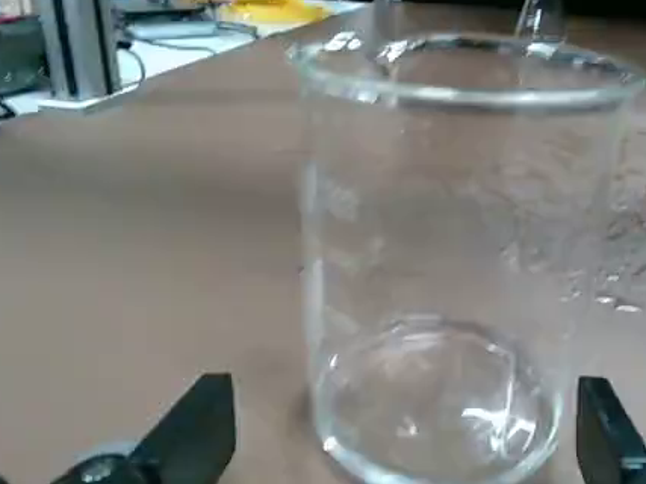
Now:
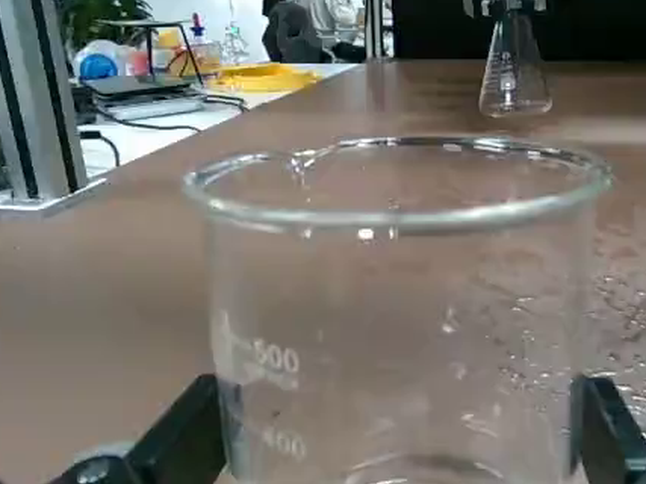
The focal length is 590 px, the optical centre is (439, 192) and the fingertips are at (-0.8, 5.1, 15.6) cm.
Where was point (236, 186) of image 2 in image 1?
[333, 62]
